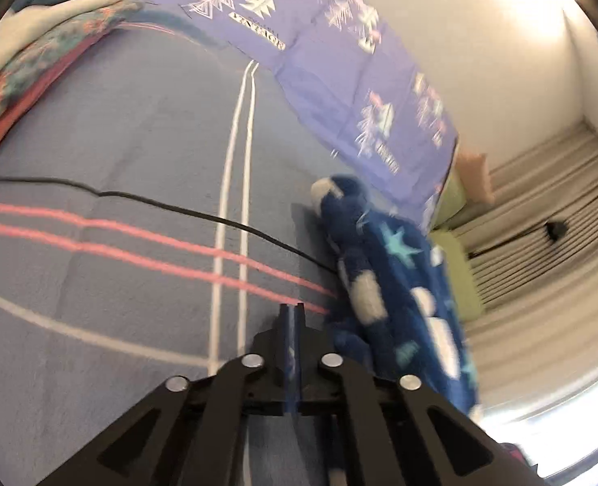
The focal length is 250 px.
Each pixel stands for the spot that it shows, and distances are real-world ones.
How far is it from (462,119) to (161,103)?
61.29 inches

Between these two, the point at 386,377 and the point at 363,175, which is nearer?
the point at 386,377

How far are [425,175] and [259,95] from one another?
101.1 centimetres

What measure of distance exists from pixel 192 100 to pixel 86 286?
160 millimetres

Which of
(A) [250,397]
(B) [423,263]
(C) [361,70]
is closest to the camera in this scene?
(A) [250,397]

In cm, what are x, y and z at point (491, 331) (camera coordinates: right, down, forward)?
(110.6, 49.3, 104.0)

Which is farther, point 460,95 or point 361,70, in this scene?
point 460,95

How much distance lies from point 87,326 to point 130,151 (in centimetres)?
9.7

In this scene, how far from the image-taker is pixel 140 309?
78mm

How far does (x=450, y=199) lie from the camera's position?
1.265 metres

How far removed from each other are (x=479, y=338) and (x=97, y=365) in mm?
1590

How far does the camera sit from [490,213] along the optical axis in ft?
4.236

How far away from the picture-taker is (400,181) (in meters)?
0.856

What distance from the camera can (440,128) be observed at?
1038 millimetres

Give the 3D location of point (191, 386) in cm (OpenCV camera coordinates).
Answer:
(-3.4, 4.5, 6.4)

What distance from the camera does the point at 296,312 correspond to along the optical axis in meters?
0.109

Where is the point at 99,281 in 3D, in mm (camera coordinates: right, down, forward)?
(-77, 15, 73)

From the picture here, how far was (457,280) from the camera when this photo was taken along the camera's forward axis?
3.673 feet

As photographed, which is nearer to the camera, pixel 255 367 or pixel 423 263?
pixel 255 367

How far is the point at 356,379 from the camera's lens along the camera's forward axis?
0.068 metres

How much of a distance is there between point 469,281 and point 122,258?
146.7 cm

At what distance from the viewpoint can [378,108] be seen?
75.1cm

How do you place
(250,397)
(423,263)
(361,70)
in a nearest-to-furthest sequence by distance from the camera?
(250,397)
(423,263)
(361,70)
